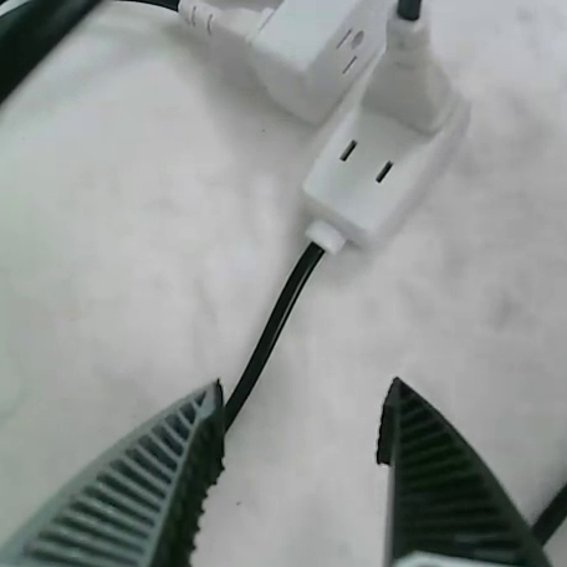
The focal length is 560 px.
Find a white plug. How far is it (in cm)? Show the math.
Pixel: (396, 142)
Edge pixels: (339, 247), (435, 58)
Apparent size = √((435 - 339)² + (247 - 58)²) = 212 px
Physical size ≈ 5.0 cm
Depth = focal length × physical size / apparent size = 560 × 5.0 / 212 = 13.2 cm
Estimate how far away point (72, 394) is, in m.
0.169
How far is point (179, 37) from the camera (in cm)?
17.7
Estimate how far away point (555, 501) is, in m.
0.134
